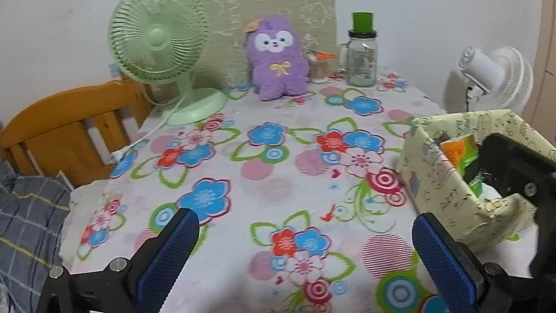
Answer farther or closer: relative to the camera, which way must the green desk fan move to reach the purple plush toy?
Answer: farther
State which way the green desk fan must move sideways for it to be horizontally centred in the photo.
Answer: right
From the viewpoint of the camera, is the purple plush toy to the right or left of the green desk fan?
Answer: right
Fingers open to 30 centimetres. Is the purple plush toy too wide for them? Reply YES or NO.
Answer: NO
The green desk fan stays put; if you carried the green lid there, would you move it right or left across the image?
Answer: left
